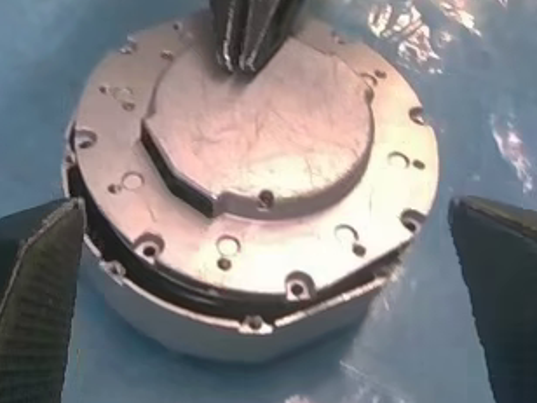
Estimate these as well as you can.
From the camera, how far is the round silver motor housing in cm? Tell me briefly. That's 15 centimeters.
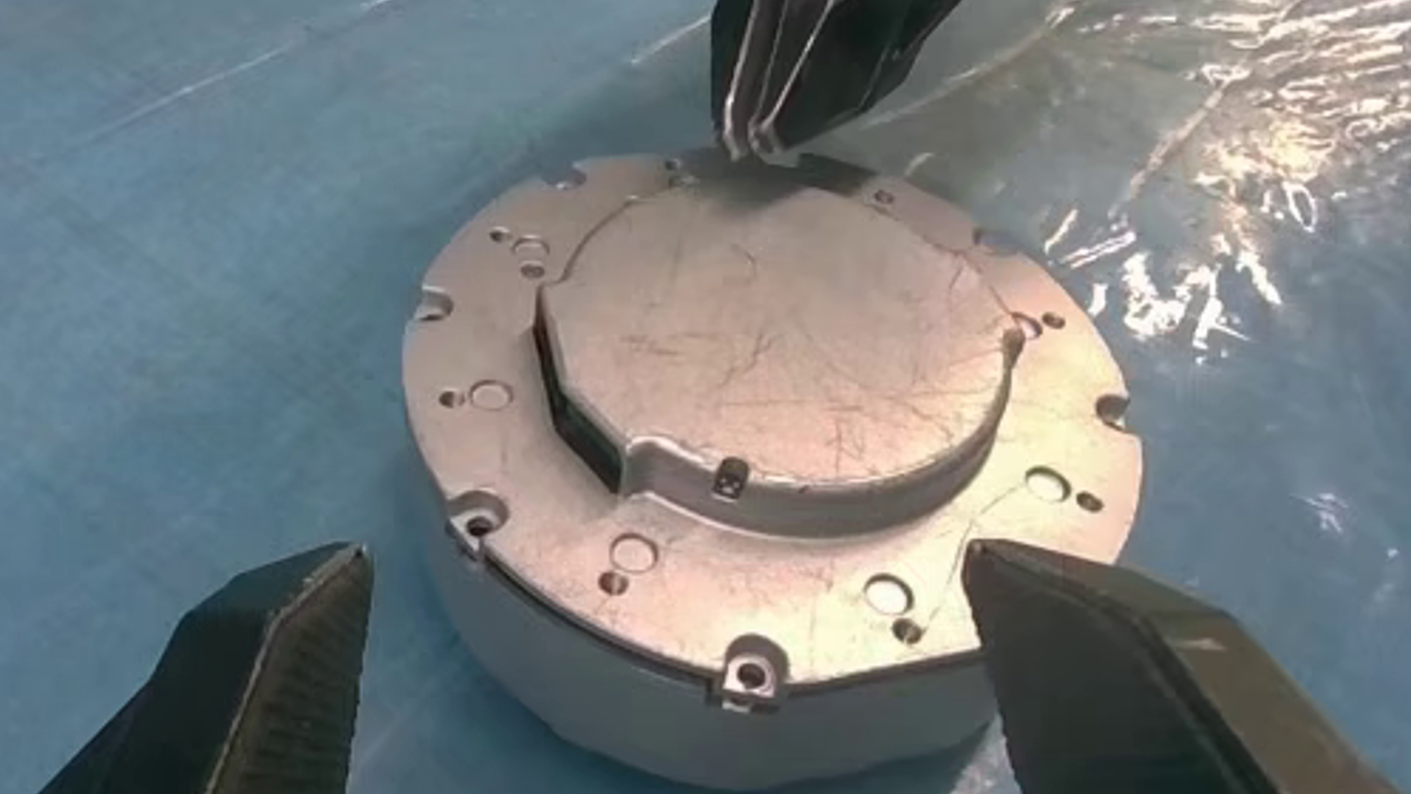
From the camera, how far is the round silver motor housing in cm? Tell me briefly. That's 13 centimeters.
